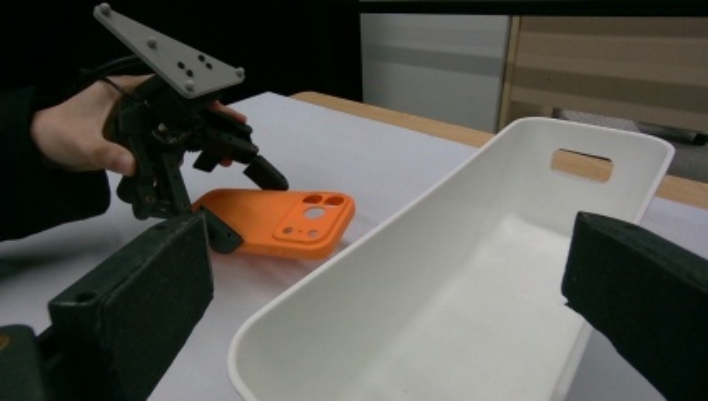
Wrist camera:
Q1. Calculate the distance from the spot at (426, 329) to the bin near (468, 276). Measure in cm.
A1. The distance is about 5.9 cm.

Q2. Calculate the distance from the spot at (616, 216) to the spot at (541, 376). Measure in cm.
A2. The distance is about 13.7 cm.

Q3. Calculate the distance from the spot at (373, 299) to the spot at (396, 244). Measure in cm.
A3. The distance is about 3.2 cm.

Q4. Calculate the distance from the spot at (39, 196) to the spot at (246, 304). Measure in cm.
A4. The distance is about 18.6 cm.

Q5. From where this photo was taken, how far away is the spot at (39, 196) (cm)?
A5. 28.3 cm.

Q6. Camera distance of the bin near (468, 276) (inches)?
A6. 10.6 in or so.

